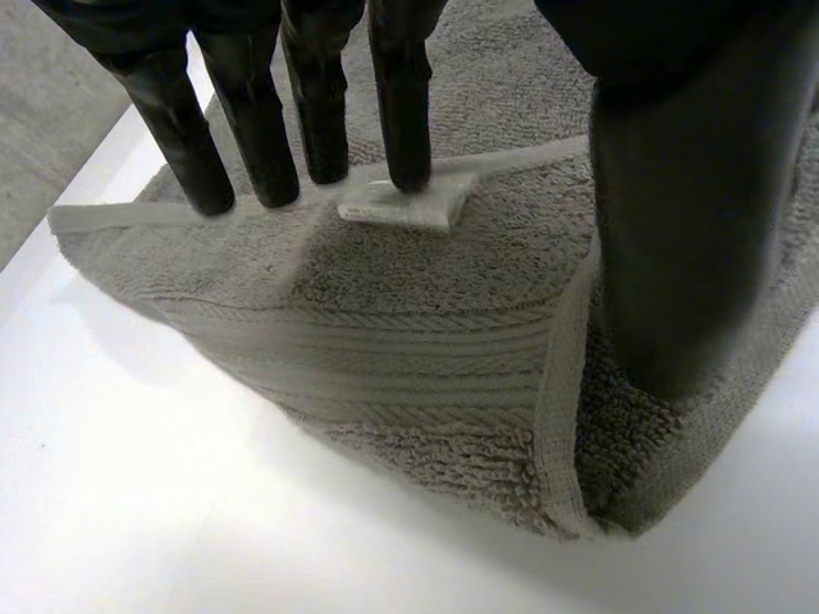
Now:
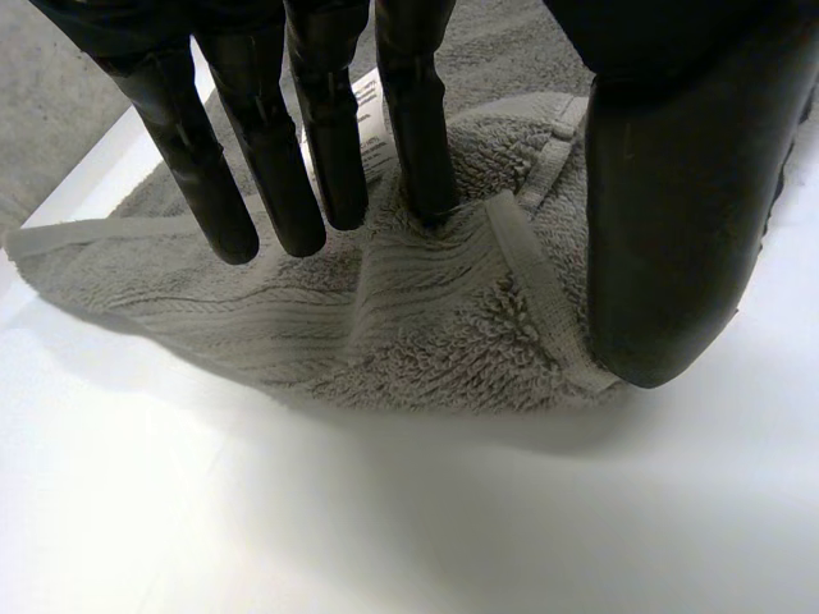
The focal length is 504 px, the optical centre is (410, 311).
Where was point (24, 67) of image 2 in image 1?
[54, 31]
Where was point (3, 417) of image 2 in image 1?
[51, 394]
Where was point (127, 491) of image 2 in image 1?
[161, 481]
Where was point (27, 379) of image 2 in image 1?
[71, 358]
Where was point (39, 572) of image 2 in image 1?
[88, 548]
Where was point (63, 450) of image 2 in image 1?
[104, 434]
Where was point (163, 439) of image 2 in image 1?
[191, 433]
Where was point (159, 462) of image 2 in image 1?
[188, 455]
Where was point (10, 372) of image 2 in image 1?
[56, 350]
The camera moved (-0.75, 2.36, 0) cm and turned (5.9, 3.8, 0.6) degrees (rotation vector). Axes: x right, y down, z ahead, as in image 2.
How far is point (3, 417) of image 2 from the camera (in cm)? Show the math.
In image 1: (51, 394)
Lens distortion: small
With the camera's turn undone = (51, 394) rotated by (-5.9, -3.8, -0.6) degrees = (-10, 459)
Shift in y = 459 - 417 = 42 px
Pixels from centre = 459 - 311 = 148 px
Depth = (focal length * move down - pixels from centre * move ahead) / shift = (504 * 2.36 - 148 * 0) / 42 = (1189.44 - 0) / 42 = 1189.44 / 42 = 28.3 cm
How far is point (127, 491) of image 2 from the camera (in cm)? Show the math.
In image 1: (161, 481)
Lens distortion: small
With the camera's turn undone = (161, 481) rotated by (-5.9, -3.8, -0.6) degrees = (108, 552)
Shift in y = 552 - 491 = 61 px
Pixels from centre = 552 - 311 = 241 px
Depth = (focal length * move down - pixels from centre * move ahead) / shift = (504 * 2.36 - 241 * 0) / 61 = (1189.44 - 0) / 61 = 1189.44 / 61 = 19.5 cm
